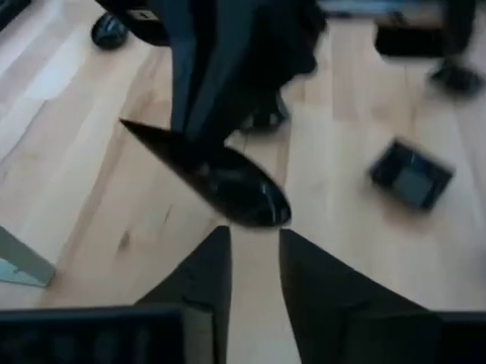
| the square mini plate at pixel <409, 173> est. width | 5.9 cm |
